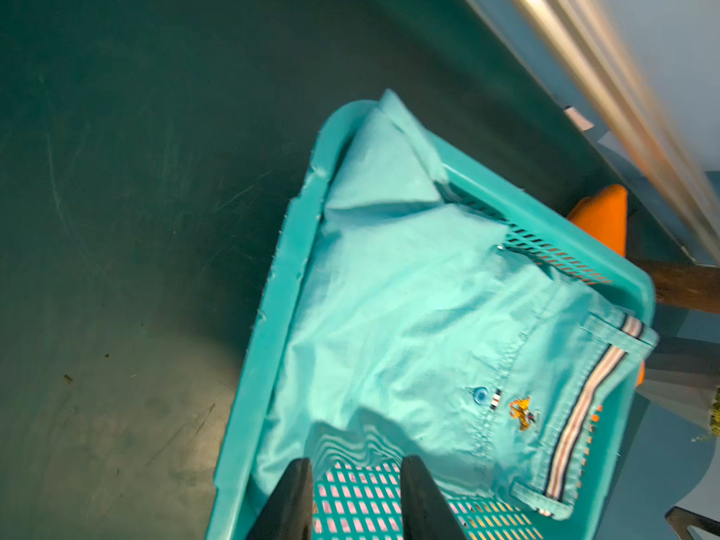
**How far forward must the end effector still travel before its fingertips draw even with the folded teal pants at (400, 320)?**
About 0.121 m.

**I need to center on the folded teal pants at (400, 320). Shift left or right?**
Right.

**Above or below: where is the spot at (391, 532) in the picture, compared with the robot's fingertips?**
Below.

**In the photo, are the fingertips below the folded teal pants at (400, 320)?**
Yes.

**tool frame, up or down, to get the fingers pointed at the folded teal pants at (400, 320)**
Down.

